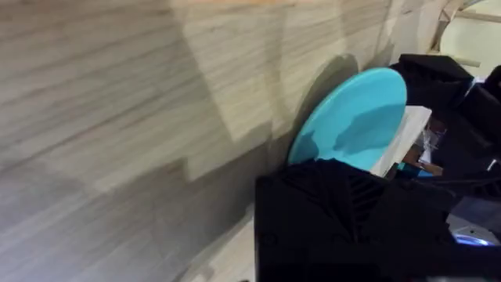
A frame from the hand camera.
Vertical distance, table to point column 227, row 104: 0.0 cm
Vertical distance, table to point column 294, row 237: 4.9 cm
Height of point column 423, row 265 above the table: 8.6 cm
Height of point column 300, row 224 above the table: 4.8 cm
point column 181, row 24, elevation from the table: 0.0 cm
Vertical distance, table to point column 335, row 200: 5.0 cm
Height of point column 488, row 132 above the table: 10.1 cm
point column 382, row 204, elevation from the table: 6.7 cm
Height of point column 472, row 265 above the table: 9.7 cm
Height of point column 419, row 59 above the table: 2.9 cm
